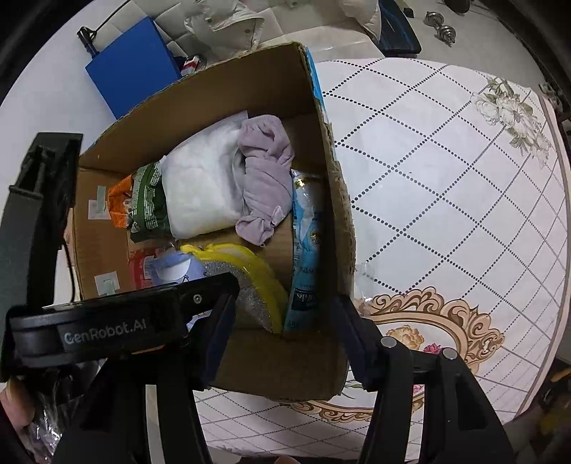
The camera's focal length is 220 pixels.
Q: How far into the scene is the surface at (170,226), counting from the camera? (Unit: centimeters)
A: 22.1 centimeters.
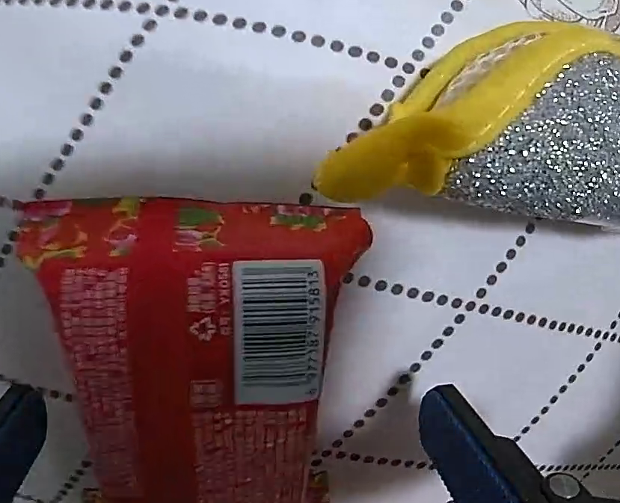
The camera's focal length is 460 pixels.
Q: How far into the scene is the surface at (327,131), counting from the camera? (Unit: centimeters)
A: 10.0 centimeters.
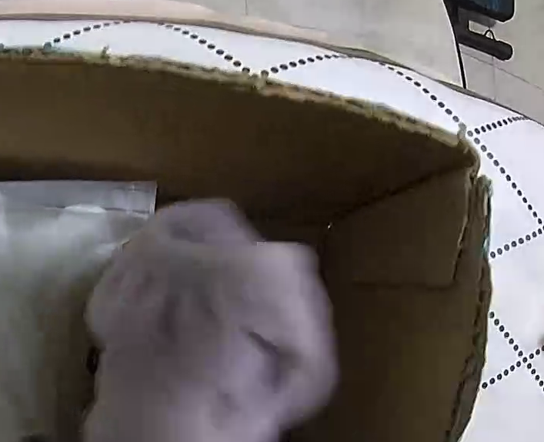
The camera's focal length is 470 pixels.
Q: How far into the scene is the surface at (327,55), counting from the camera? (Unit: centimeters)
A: 21.5 centimeters.
